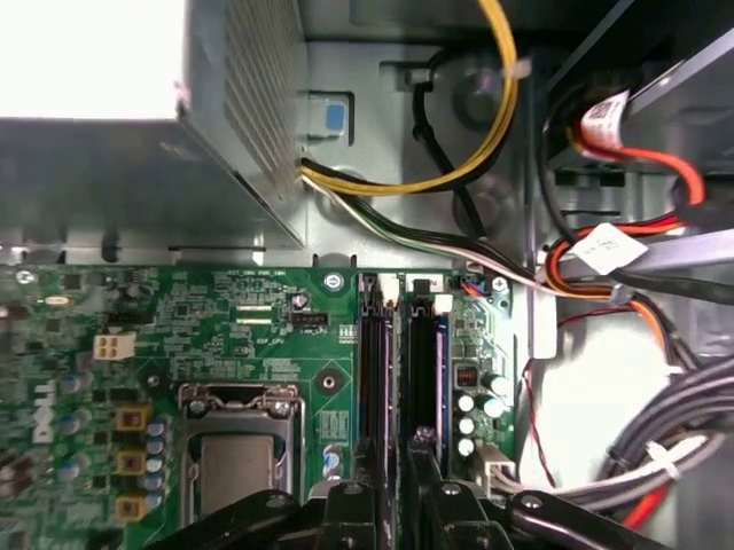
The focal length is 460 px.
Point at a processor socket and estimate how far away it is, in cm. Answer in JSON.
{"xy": [235, 460], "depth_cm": 18.8}
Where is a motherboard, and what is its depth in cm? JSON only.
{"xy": [219, 332], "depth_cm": 19.6}
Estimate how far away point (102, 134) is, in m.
0.062
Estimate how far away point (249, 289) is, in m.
0.198
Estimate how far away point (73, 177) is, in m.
0.085
